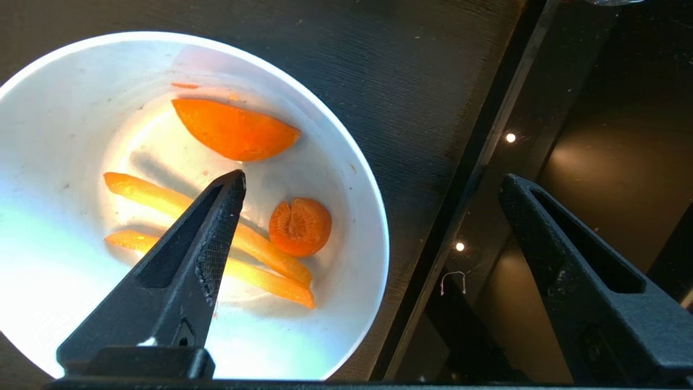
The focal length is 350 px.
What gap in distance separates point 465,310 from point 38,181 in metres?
0.173

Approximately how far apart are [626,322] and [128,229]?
0.160m

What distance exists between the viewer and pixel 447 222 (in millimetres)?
146

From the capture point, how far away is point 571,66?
0.138 metres

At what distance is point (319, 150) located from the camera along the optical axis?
129 mm

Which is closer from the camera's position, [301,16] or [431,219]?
[301,16]

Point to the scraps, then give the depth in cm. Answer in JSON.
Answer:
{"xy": [233, 127], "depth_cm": 12.9}

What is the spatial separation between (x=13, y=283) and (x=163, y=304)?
0.078 m

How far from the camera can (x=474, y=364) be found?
0.168 m

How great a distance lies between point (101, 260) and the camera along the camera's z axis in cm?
13.3

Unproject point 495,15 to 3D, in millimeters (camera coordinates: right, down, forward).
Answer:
(52, -65, 122)

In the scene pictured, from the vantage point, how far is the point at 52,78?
0.309ft

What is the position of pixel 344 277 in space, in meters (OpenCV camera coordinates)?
(-0.001, 0.030, 0.129)

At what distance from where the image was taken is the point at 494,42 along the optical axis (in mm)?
127

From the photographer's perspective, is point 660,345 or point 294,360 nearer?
point 660,345

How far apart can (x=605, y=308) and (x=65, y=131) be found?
6.17 inches

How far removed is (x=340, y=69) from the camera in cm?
12.5

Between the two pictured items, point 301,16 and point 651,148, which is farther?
point 651,148

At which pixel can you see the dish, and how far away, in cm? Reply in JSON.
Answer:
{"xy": [65, 135], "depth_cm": 11.2}
